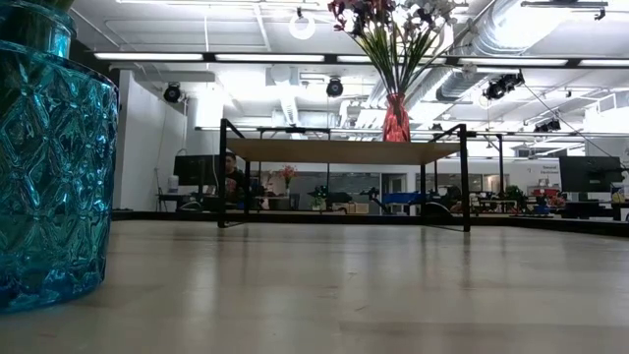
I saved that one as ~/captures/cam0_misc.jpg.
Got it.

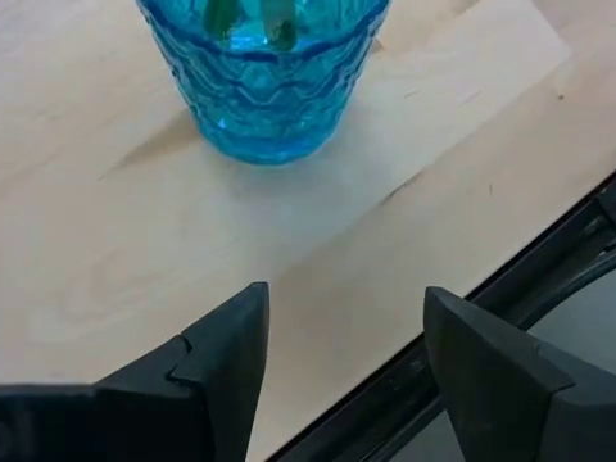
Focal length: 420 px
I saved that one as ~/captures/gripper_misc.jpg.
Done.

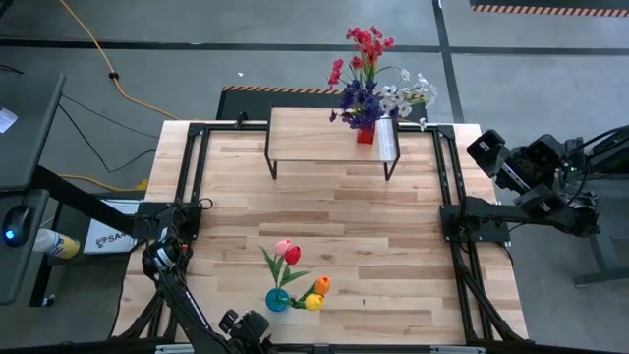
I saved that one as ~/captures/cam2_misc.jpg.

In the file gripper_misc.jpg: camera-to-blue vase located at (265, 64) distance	9 centimetres
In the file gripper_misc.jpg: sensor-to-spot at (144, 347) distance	16 centimetres
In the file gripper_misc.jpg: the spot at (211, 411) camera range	6 centimetres
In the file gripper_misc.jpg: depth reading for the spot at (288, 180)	17 centimetres
